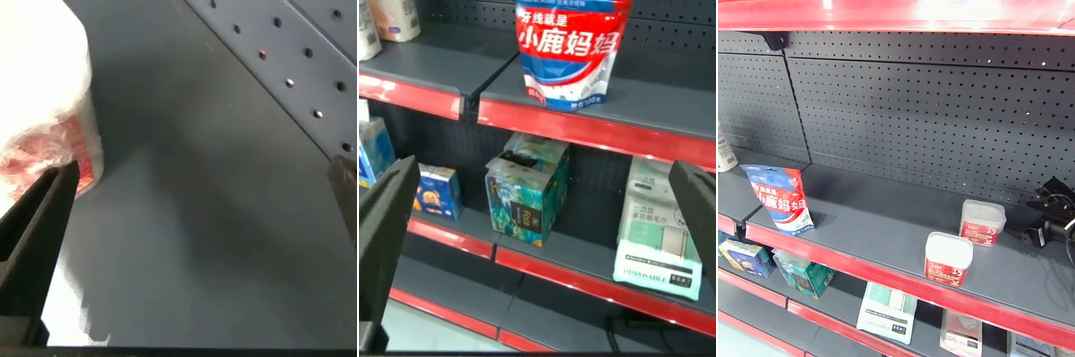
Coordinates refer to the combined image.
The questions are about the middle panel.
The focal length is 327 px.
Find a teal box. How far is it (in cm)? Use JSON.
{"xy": [525, 188], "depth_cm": 65.6}
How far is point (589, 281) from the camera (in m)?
0.709
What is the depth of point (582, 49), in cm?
42.4
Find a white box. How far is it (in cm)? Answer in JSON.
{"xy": [660, 238], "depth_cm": 69.8}
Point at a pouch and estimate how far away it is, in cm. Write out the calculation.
Pixel: (567, 50)
Opposite edges: (521, 56), (616, 56)
Size in the image = 616 - 521 = 95 px
Physical size ~ 13.1 cm
Distance from the camera = focal length * physical size / size in the image = 327 * 13.1 / 95 = 45.1 cm
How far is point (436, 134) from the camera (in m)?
0.943
